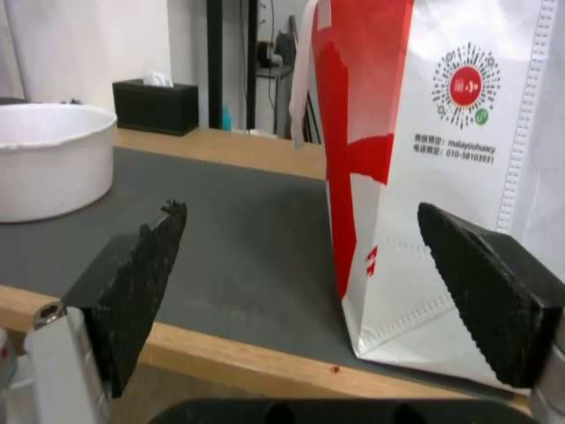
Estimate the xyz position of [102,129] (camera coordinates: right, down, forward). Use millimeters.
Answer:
(-281, -96, 440)

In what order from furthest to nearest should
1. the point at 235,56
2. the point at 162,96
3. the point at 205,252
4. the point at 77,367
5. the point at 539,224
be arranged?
the point at 235,56 > the point at 162,96 > the point at 205,252 > the point at 539,224 > the point at 77,367

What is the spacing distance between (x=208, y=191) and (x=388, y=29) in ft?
1.332

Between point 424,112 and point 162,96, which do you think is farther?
point 162,96

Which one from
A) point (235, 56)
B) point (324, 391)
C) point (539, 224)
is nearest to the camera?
point (539, 224)

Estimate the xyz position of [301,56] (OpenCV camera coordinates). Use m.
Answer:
(0.019, -0.124, 0.306)

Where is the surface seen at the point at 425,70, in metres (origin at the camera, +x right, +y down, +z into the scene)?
(0.103, -0.077, 0.208)

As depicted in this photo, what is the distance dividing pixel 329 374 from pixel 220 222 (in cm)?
26.5

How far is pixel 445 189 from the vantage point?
8.73 inches

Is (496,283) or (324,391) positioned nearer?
(496,283)

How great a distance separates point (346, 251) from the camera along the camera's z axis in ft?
0.918

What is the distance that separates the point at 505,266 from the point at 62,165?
1.628ft

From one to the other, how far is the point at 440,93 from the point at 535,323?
0.553ft

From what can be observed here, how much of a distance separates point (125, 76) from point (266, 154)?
52.2 cm

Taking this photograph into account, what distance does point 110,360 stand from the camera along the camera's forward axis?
0.270ft

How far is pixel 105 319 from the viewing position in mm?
79

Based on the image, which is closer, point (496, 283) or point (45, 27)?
point (496, 283)

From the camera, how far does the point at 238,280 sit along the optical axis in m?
0.362

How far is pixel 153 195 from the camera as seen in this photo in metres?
0.523

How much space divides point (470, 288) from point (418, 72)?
0.153 meters

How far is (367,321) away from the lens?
0.861 ft

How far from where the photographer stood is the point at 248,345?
11.40 inches

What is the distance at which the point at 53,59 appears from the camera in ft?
2.962
